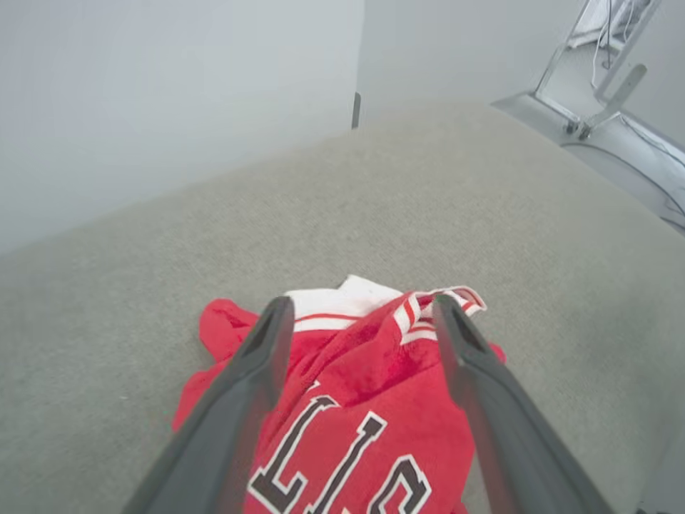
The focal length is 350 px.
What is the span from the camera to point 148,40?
399mm

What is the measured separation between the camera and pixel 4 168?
393 mm

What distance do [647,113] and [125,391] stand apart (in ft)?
5.403

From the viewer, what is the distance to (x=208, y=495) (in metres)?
0.055

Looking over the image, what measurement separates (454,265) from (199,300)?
0.768ft

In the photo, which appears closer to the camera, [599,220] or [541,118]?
[599,220]

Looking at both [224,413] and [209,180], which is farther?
[209,180]

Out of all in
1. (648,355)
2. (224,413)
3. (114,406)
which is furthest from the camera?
(648,355)

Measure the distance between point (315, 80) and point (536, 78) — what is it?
1.100 metres

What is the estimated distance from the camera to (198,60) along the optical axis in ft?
1.473

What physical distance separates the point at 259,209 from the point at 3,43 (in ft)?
0.915

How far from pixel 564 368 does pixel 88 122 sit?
22.46 inches

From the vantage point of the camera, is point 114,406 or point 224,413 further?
point 114,406

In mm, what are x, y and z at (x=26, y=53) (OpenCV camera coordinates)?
(-308, -197, 338)

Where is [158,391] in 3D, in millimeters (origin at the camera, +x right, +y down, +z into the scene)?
(-128, 94, 253)

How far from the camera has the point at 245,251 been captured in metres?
0.331

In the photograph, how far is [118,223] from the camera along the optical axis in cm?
35.4

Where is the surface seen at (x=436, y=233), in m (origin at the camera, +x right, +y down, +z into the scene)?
(0.100, -0.025, 0.365)

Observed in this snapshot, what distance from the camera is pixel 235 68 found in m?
0.488

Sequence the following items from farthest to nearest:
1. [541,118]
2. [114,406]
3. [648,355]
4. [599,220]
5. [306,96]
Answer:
[541,118], [306,96], [599,220], [648,355], [114,406]

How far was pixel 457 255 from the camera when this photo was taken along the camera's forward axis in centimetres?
34.9

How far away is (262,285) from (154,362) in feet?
0.316

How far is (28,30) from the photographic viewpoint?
32.7 centimetres
